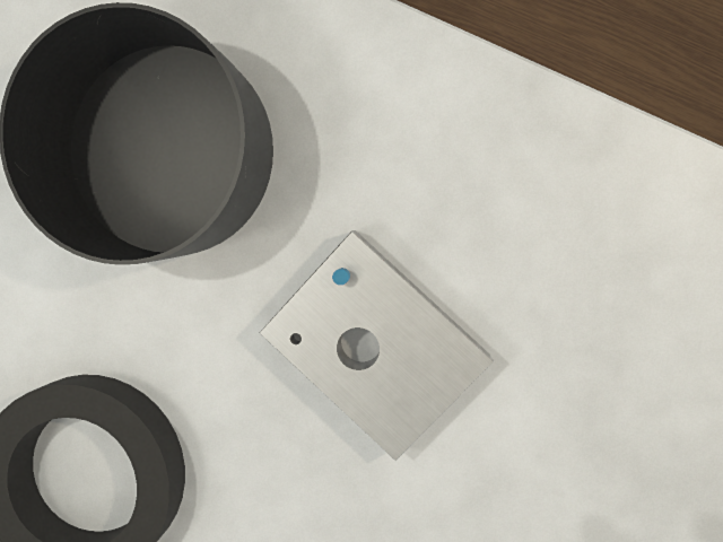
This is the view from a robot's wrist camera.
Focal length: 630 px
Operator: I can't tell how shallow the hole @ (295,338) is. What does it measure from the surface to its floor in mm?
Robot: 11 millimetres.
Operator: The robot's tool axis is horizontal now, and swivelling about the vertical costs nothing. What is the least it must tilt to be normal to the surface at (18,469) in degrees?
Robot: 0°.
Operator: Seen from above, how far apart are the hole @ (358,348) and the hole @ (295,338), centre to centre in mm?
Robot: 33 millimetres.
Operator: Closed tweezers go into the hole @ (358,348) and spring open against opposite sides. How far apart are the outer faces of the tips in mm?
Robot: 22 millimetres.
